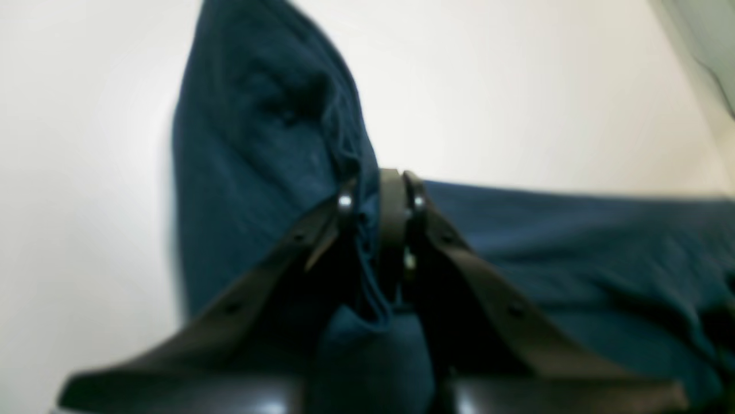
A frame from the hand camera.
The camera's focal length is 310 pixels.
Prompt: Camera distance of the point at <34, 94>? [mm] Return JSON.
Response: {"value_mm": 180}

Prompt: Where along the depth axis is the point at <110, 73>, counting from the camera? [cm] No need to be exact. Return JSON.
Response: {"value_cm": 20}

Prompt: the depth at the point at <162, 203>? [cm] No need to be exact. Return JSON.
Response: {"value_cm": 17}

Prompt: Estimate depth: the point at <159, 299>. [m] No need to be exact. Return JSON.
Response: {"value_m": 0.16}

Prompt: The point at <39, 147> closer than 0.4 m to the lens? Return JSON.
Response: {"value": true}

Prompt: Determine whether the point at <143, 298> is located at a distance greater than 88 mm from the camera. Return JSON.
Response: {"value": true}

